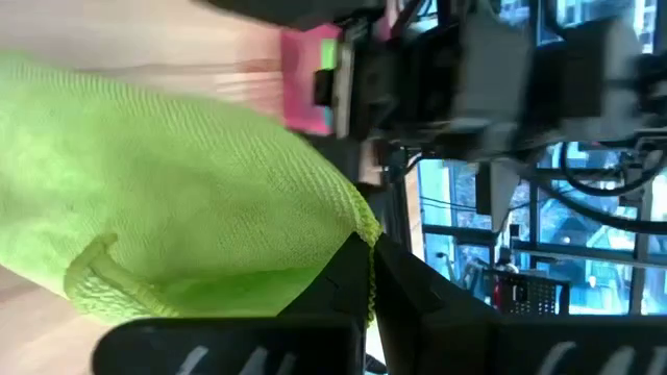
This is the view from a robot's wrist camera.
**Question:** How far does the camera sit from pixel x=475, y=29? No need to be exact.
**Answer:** 15 centimeters

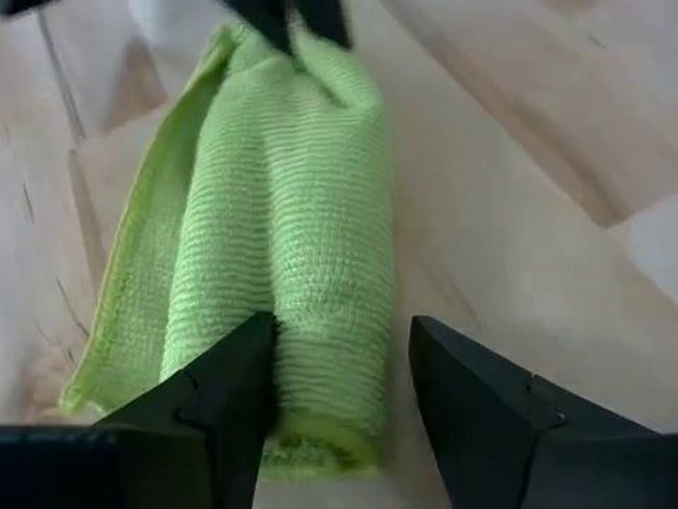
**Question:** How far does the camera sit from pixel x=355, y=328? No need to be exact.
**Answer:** 10 centimeters

